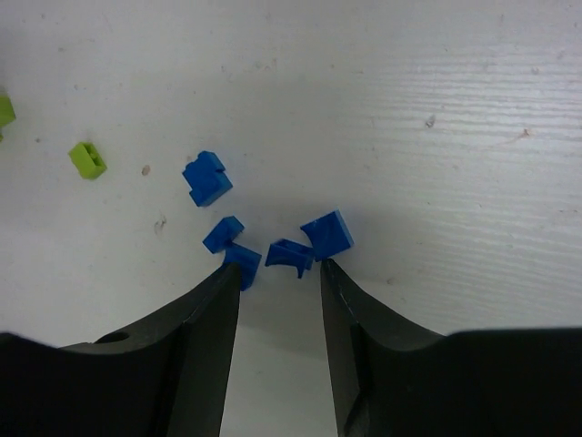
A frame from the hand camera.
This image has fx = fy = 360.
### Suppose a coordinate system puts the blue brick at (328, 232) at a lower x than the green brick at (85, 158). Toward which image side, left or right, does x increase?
left

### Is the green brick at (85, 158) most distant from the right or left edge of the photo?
right

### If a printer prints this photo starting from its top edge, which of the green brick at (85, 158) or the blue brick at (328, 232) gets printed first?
the green brick

